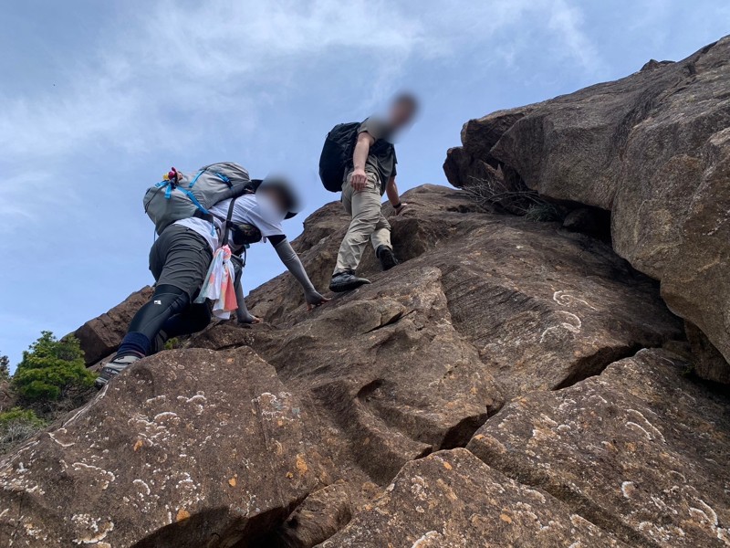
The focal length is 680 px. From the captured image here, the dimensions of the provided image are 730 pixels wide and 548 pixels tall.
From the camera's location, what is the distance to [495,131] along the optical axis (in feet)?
41.6

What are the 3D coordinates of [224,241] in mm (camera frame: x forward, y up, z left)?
(7652, 367, 1596)

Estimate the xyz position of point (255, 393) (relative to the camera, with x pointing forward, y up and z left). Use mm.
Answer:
(5629, -992, 916)

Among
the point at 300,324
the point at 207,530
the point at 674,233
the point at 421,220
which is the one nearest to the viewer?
the point at 207,530

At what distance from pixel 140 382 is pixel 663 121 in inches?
239

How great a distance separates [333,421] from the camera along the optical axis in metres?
5.85

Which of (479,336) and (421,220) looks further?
(421,220)

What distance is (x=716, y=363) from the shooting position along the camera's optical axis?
5879mm

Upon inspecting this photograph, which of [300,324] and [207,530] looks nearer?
[207,530]

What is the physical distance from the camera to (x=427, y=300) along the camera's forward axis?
301 inches

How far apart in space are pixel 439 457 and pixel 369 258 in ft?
20.4

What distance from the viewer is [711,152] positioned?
18.9 ft

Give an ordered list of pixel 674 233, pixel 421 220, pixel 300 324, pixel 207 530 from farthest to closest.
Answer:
pixel 421 220 → pixel 300 324 → pixel 674 233 → pixel 207 530

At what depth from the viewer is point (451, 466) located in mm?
4539

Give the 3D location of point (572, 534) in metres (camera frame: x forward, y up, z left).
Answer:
(4.24, -1.63, -1.30)

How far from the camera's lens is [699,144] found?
6.64 metres

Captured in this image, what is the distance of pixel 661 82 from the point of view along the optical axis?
942 cm

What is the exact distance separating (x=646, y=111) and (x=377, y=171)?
3601 mm

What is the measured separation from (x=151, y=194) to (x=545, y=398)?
4.84 meters

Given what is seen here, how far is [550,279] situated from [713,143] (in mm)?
2794

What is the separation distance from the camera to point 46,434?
4.72 m

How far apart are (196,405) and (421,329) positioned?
2.69 m

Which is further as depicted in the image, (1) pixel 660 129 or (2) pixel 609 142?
(2) pixel 609 142
